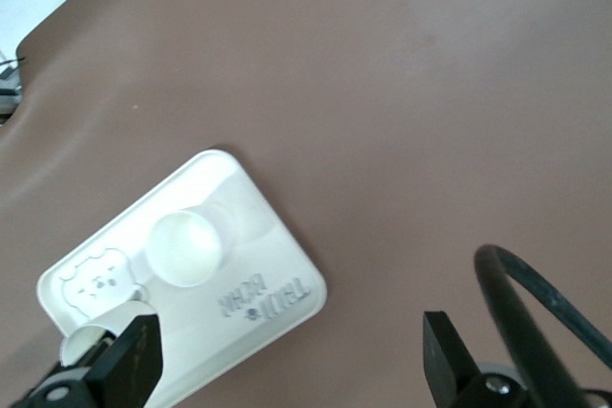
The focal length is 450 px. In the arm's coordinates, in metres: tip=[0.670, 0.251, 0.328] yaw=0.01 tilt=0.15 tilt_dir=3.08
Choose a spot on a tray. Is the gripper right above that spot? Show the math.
Tray: at (261, 259)
Going straight down, the gripper lands at: (354, 180)
Offset right in the image ~ -0.105 m
Offset up in the image ~ -0.091 m
Image right, in the arm's axes = (cos(yaw), sin(yaw)) = (cos(0.01), sin(0.01)) = (1.000, 0.010)
Image up, in the arm's axes = (-sin(yaw), cos(yaw)) = (-0.010, 1.000)
Move = offset right * image right + offset up * image up = -0.105 * (1.000, 0.010) + (-0.091) * (-0.010, 1.000) = (-0.104, -0.092) m
Goal = tip + move = (0.670, 0.251) + (-0.104, -0.092) = (0.566, 0.159) m
Distance to move = sqrt((-0.104)**2 + (-0.092)**2) = 0.139 m
Lined up (within 0.02 m)? 0.139 >= 0.02, so no
